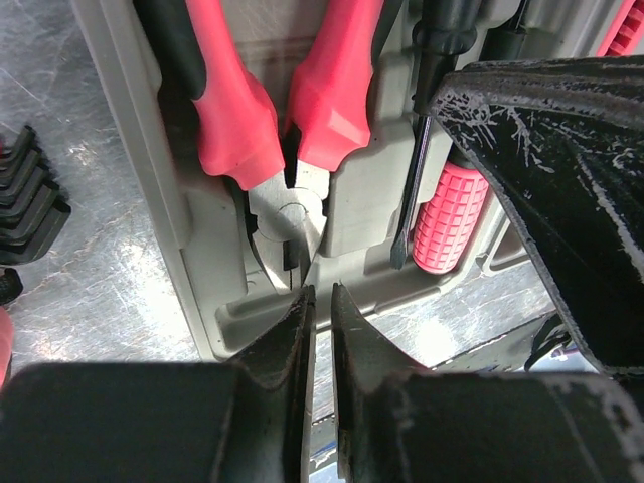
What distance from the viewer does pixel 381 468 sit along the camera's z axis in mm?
39

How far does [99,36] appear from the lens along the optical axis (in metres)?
0.065

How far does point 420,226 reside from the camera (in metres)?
0.161

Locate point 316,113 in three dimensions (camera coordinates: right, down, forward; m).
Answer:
(-0.003, -0.031, 0.094)

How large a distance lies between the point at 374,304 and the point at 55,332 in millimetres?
120

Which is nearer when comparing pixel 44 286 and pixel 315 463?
pixel 44 286

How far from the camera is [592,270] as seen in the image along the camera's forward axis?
91mm

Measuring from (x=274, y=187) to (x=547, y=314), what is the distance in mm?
351

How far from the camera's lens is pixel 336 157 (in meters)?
0.105

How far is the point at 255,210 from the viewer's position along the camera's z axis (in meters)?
0.109

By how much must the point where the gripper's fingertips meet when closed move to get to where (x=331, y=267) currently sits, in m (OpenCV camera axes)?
(0.003, -0.010, 0.002)

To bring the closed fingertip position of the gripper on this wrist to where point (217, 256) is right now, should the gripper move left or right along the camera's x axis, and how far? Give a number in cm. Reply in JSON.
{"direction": "left", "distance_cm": 3.0}

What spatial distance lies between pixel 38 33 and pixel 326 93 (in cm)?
6.1

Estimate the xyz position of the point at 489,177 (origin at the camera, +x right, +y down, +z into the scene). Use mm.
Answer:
(43, -17, 105)

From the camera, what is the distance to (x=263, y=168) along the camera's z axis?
96 mm

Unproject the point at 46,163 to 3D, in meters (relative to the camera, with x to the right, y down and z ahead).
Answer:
(-0.071, -0.020, 0.098)

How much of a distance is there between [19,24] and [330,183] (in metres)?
0.078

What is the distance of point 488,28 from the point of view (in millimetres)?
109

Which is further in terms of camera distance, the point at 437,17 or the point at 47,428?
the point at 437,17

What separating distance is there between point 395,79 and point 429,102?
1.2cm

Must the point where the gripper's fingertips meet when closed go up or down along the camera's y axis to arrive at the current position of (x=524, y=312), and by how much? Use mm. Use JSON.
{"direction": "down", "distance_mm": 40}

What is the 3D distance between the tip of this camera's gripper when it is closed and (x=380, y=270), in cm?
3.5

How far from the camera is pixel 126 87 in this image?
0.235 ft

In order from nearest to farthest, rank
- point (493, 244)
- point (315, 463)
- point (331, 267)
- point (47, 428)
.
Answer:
point (47, 428) → point (331, 267) → point (493, 244) → point (315, 463)

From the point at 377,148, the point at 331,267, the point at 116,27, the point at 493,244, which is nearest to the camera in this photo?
the point at 116,27

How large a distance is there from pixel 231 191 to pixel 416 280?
0.104 metres

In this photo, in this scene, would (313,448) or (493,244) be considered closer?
(493,244)
